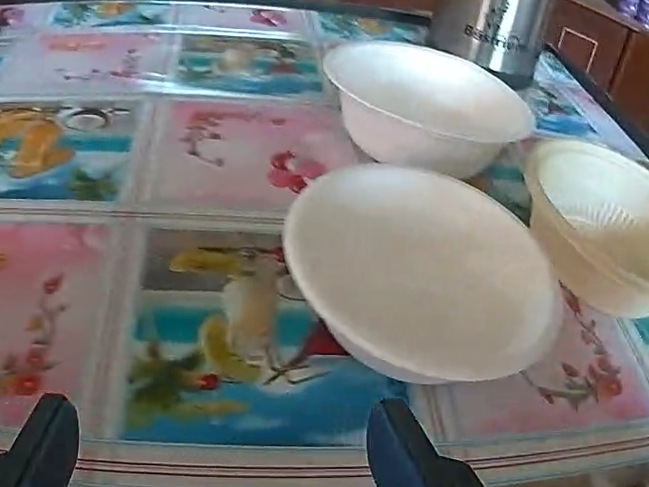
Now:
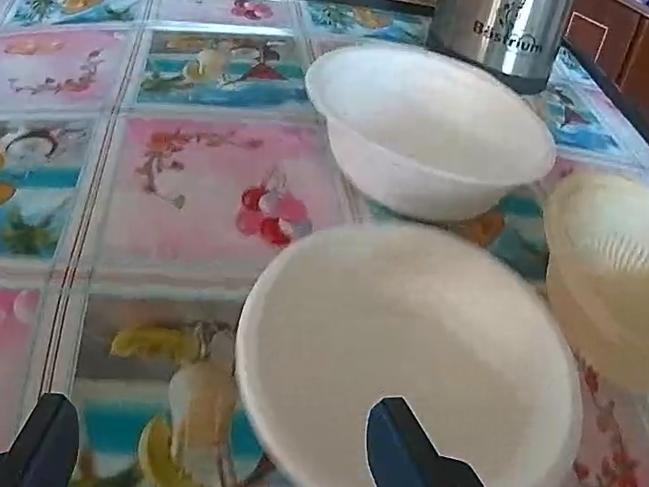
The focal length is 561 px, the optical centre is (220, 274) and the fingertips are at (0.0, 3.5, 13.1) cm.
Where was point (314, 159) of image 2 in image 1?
[331, 134]
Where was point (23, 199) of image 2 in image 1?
[84, 159]
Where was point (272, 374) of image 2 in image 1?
[306, 282]
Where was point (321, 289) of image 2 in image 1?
[345, 212]
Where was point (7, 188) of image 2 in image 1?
[68, 151]
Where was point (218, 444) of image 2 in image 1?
[266, 335]
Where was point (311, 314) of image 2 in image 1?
[338, 231]
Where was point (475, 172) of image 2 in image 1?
[467, 133]
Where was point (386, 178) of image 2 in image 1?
[390, 140]
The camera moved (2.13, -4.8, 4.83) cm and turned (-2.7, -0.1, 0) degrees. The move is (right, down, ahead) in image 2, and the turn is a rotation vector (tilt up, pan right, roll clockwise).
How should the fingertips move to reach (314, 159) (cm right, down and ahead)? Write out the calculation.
In image 1: (331, 134)
Lens distortion: too large to triangulate
Depth ≈ 32.8 cm
Right of the camera ≈ 5.7 cm
Down from the camera ≈ -6.9 cm
From the fingertips = (right, down, depth) − fingertips = (5.7, -6.9, 32.8) − (0.0, 3.5, 13.1) = (5.7, -10.4, 19.7) cm
Between the fingers? no
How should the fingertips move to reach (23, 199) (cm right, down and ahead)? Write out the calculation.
In image 1: (84, 159)
Lens distortion: small
Corrected for the turn = (84, 159) rotated by (2.7, 0.1, 0) degrees = (84, 131)
Parallax in y = 131 − 199 = -68 px
Pixels from centre = 131 − 274 = -143 px
Depth = (focal length × move down − pixels from centre × move ahead) ÷ parallax = (561 × (-4.8) − (-143) × 4.83) ÷ (-68) = (-2692.8 − (-690.69)) ÷ (-68) = -2002.11 ÷ (-68) = 29.4 cm
Right of the camera ≈ -10.8 cm
Down from the camera ≈ -4.1 cm
From the fingertips = (right, down, depth) − fingertips = (-10.8, -4.1, 29.4) − (0.0, 3.5, 13.1) = (-10.8, -7.6, 16.3) cm
Between the fingers? no
